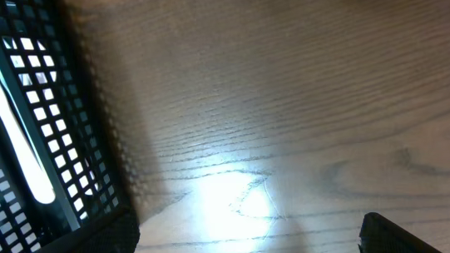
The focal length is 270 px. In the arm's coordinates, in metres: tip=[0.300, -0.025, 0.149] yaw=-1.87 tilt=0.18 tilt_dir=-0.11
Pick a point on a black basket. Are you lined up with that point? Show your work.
Black basket: pixel (42, 74)
Spot straight below the gripper: (254, 126)
Gap right in the image ≈ -0.155 m
Gap up in the image ≈ 0.048 m
Image right, in the arm's axes = (cos(yaw), sin(yaw)) = (cos(-1.87), sin(-1.87)) = (-0.295, -0.956)
Image up, in the arm's axes = (-sin(yaw), cos(yaw)) = (0.956, -0.295)
Move = gap right × image right + gap up × image up = -0.155 × (-0.295, -0.956) + 0.048 × (0.956, -0.295) = (0.092, 0.134) m
New position = tip + move = (0.300, -0.025) + (0.092, 0.134) = (0.392, 0.109) m
Length of the move = √(0.092² + 0.134²) = 0.163 m
Lined up (within 0.02 m)? 0.163 ≥ 0.02, so no
